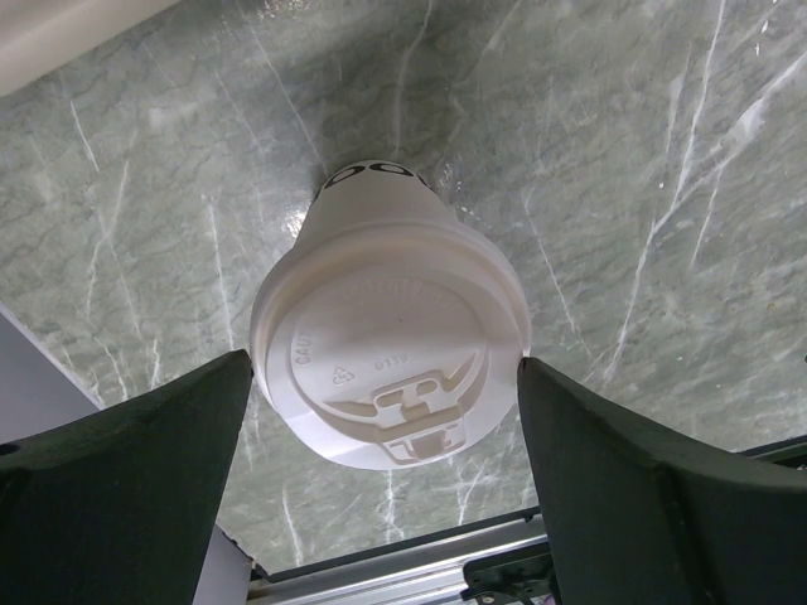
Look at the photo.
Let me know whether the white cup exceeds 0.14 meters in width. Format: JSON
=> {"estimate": false}
